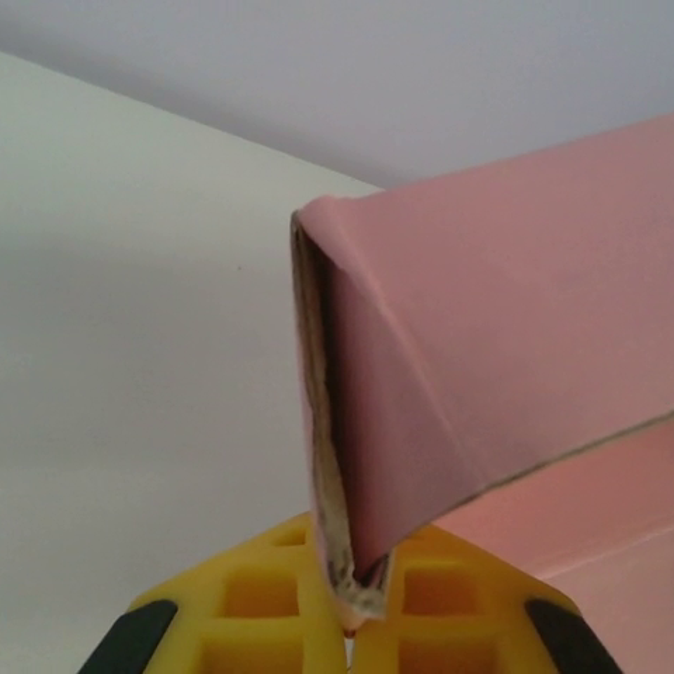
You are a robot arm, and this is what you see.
left/right shift for the box located at (553, 337) = right 2.1 cm
the box located at (553, 337) vertical offset from gripper line, end-effector frame = up 4.5 cm
